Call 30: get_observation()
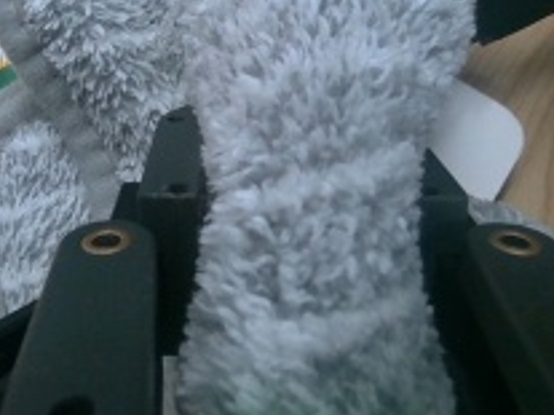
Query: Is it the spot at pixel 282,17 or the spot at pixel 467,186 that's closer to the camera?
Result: the spot at pixel 282,17
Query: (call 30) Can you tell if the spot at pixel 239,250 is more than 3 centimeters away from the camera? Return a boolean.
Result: true
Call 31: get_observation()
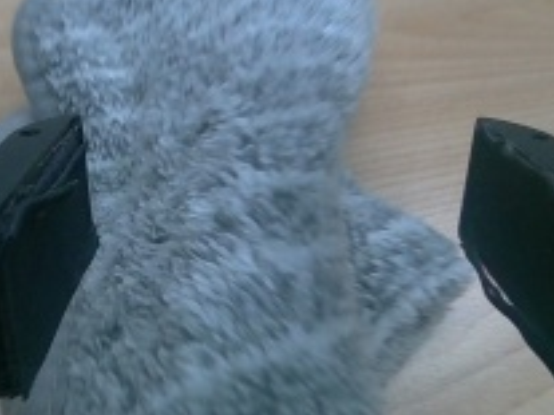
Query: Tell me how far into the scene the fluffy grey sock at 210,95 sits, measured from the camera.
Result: 13.6 centimeters
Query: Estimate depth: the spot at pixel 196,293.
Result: 10.4 centimeters
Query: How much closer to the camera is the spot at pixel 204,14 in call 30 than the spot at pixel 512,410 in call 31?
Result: 5.8 centimeters
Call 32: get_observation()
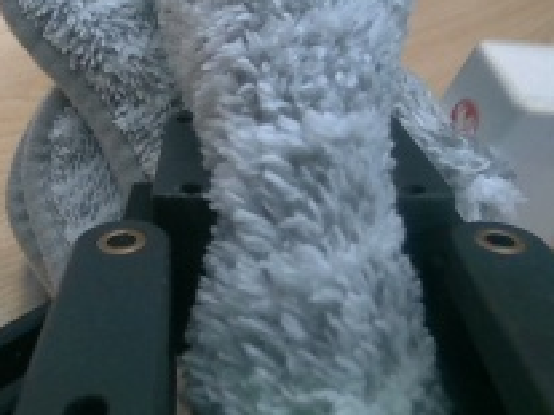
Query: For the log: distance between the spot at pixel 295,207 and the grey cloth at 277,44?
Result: 2.3 centimeters
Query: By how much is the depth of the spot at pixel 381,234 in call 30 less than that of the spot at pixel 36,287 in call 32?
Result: 10.3 centimeters
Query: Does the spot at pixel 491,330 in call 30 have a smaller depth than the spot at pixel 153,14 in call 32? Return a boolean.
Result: true
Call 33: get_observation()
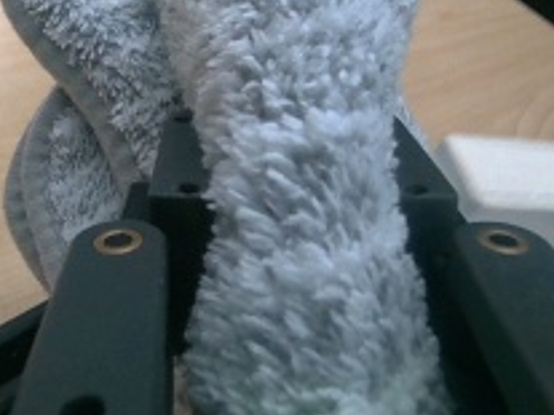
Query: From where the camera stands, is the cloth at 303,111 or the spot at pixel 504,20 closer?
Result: the cloth at 303,111
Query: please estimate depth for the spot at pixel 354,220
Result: 7.7 centimeters
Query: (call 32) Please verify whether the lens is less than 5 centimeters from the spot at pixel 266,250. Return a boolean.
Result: false
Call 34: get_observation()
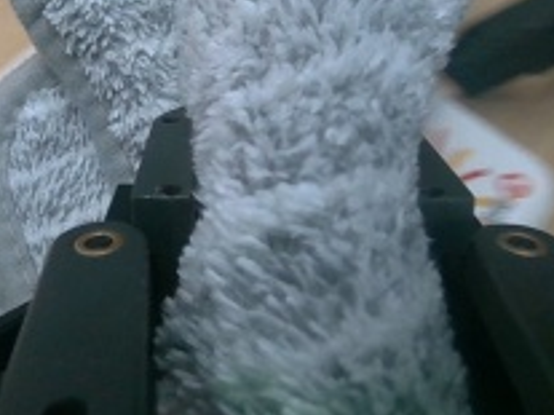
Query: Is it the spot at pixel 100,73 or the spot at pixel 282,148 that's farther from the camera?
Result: the spot at pixel 100,73
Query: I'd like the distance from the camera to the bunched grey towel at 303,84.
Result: 7.8 centimeters
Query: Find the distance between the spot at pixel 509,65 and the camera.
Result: 14.8 centimeters
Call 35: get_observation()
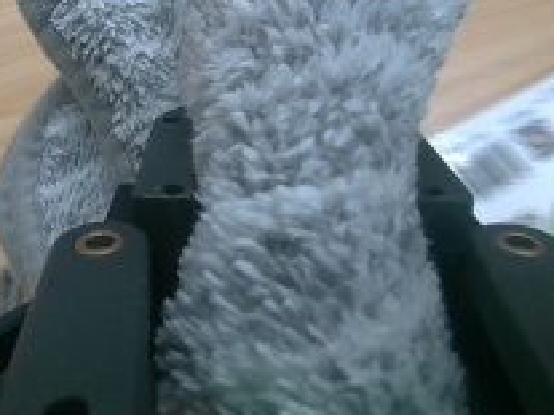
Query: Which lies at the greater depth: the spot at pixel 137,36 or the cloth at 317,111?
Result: the spot at pixel 137,36
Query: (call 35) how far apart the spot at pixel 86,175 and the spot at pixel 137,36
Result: 3.3 centimeters
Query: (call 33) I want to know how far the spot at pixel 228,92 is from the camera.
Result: 8.2 centimeters
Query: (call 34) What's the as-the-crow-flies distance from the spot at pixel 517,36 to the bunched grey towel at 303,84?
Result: 8.7 centimeters
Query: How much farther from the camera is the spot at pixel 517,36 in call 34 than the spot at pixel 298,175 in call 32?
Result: 6.6 centimeters
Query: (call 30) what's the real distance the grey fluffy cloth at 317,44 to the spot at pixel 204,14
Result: 2.2 centimeters
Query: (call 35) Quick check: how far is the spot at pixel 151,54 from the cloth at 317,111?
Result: 5.7 centimeters
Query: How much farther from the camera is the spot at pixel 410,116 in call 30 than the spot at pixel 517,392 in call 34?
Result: 2.1 centimeters
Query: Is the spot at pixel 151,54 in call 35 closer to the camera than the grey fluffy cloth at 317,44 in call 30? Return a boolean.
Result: false
